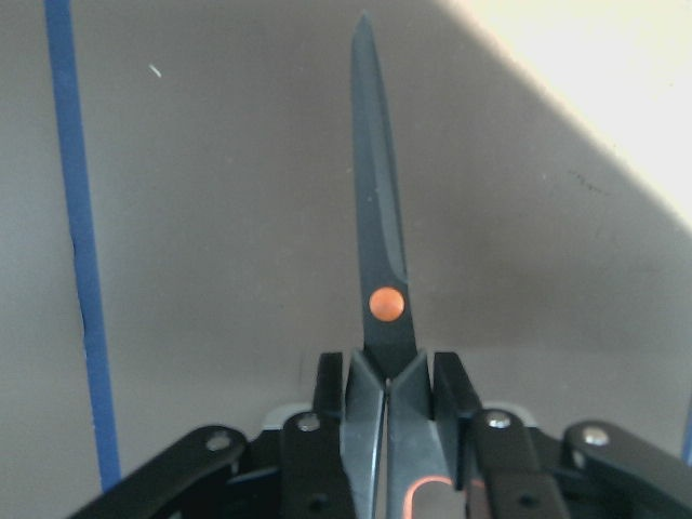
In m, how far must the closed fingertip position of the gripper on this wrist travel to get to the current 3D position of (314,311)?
0.048

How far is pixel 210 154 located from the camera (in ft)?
0.607

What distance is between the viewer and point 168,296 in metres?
0.199

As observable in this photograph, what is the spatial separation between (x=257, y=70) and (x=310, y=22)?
2.5cm

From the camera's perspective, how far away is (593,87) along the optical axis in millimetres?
167

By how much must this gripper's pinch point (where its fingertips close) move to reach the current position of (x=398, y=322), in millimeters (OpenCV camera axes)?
(1, -20, -13)

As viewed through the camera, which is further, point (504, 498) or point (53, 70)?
point (53, 70)

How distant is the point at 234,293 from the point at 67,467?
11.4 centimetres

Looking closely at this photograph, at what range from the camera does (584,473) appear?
0.326 ft

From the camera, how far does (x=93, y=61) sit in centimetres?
18.2

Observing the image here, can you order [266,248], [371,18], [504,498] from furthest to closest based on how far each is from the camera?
[266,248], [371,18], [504,498]

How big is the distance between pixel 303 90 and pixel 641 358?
0.514 feet

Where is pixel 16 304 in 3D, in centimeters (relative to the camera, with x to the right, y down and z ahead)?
(-13.9, 1.9, 20.6)

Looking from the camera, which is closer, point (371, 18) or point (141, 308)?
point (371, 18)

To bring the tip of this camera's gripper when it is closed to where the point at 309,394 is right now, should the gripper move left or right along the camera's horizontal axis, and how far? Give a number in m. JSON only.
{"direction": "left", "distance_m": 0.029}

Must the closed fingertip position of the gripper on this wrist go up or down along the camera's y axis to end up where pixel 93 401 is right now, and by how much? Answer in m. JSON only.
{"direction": "down", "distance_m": 0.022}

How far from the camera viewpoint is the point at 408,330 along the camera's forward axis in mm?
146

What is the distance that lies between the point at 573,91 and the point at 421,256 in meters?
0.075

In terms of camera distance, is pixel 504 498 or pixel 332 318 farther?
pixel 332 318

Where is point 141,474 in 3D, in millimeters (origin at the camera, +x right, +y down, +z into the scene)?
(-40, 41, 95)

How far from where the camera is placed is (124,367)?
0.681ft

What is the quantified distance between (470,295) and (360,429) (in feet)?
0.229

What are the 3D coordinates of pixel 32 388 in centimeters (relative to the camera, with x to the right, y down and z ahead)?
(-13.7, 5.6, 21.4)

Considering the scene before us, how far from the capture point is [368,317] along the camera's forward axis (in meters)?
0.148

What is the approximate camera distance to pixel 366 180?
0.146 m

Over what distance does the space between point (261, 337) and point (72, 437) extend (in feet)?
0.322

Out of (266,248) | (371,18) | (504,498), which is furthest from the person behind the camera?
(266,248)
